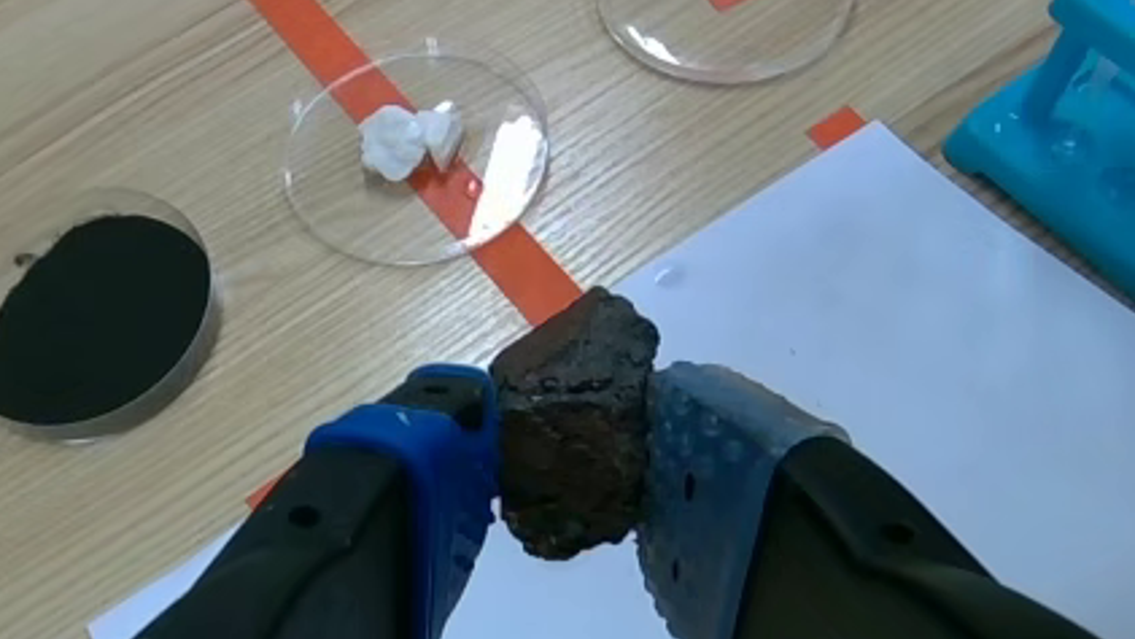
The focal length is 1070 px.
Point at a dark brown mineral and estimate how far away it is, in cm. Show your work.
Pixel: (572, 419)
Opposite edges: (500, 424), (648, 424)
Apparent size = 648 - 500 = 148 px
Actual size: about 1.9 cm
Depth = focal length * actual size / apparent size = 1070 * 1.9 / 148 = 13.7 cm
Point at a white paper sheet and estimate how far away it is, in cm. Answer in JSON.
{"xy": [979, 386], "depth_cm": 30.5}
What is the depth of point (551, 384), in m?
0.137
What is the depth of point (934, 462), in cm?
29.8
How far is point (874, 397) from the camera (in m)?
0.308
